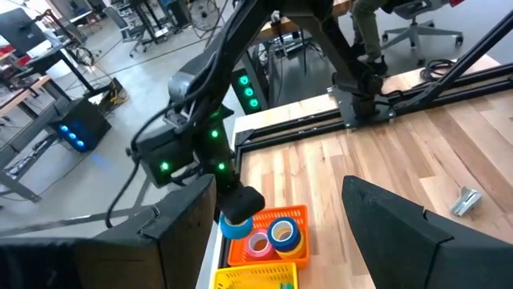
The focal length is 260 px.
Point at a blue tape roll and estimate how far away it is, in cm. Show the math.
Pixel: (284, 223)
Edge pixels: (278, 218), (289, 250)
Span in pixels = sqrt((289 - 278)^2 + (250 - 218)^2) = 34 px
True span: about 6.4 cm
Depth = focal length * true span / span in pixels = 260 * 6.4 / 34 = 48.9 cm
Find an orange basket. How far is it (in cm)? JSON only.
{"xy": [296, 212], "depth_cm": 52.5}
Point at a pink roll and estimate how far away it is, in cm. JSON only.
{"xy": [259, 248], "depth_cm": 52.1}
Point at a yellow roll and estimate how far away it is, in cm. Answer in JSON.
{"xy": [296, 253], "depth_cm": 47.6}
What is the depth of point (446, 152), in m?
0.559
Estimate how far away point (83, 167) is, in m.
2.906
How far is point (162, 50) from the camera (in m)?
5.233
